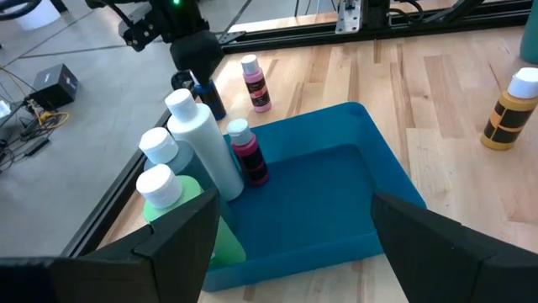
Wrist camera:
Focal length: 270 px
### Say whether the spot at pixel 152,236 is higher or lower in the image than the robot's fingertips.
lower

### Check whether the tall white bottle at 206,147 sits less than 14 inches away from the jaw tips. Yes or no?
yes

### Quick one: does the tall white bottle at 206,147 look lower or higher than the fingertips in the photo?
higher

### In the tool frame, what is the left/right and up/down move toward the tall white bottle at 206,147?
83 millimeters to the left, then 41 millimeters down

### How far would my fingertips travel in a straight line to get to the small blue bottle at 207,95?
about 405 millimeters

